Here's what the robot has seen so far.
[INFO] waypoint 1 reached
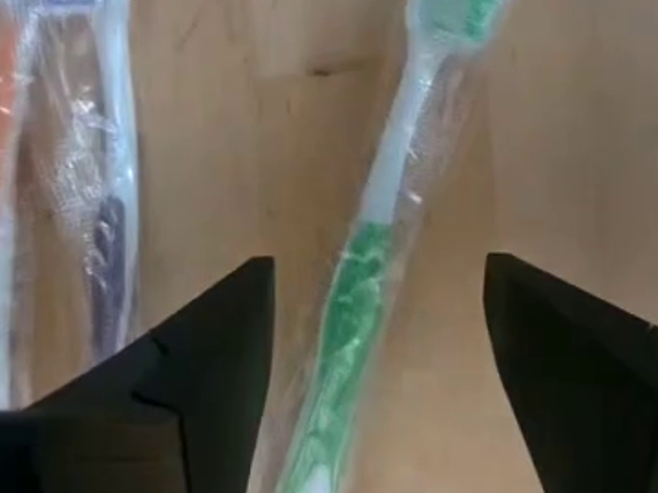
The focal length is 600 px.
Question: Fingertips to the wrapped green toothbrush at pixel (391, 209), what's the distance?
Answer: 0.017 m

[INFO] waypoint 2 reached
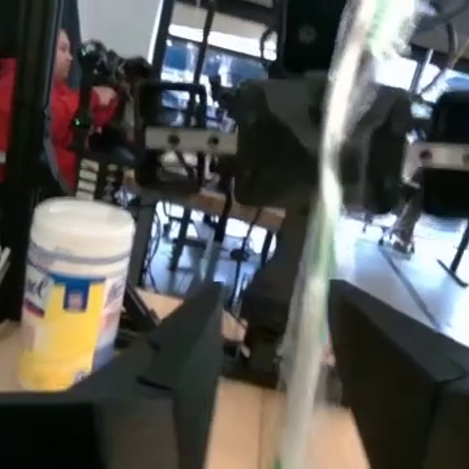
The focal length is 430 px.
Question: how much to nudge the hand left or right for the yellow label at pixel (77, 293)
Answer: Left: 0.179 m

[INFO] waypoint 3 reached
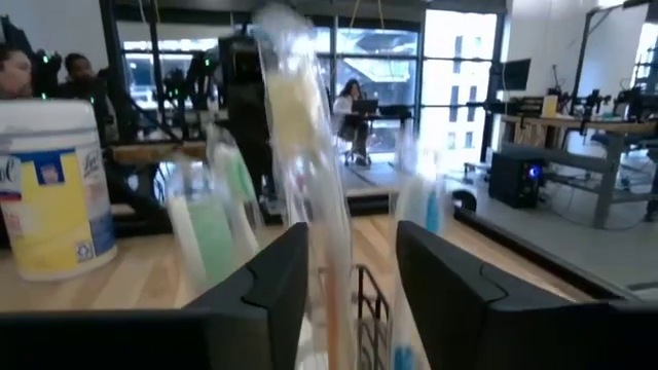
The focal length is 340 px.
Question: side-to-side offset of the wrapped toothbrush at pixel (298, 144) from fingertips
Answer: Left: 0.023 m

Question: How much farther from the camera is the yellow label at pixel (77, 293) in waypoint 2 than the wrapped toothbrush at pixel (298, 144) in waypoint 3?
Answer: 0.281 m

